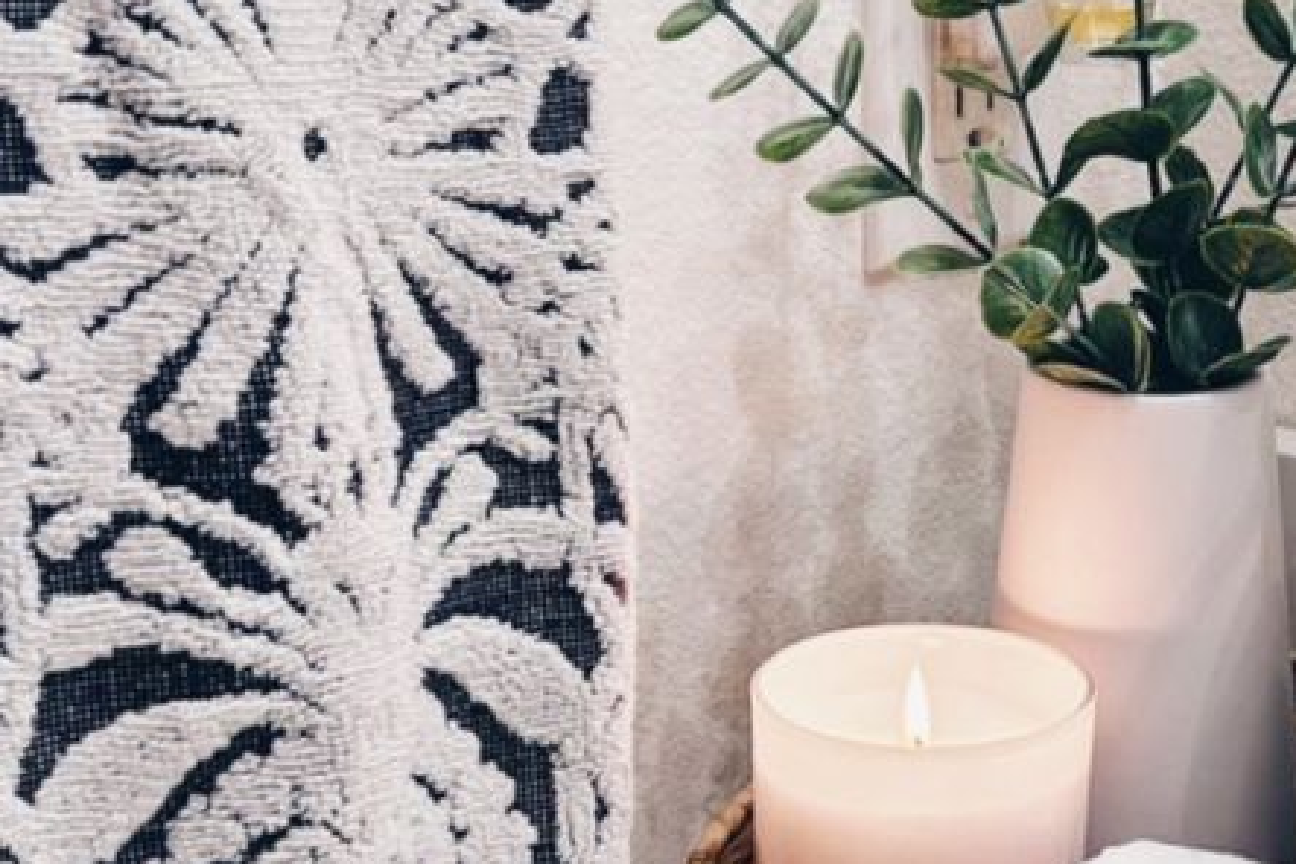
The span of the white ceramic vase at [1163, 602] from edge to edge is sixty-five millimetres.
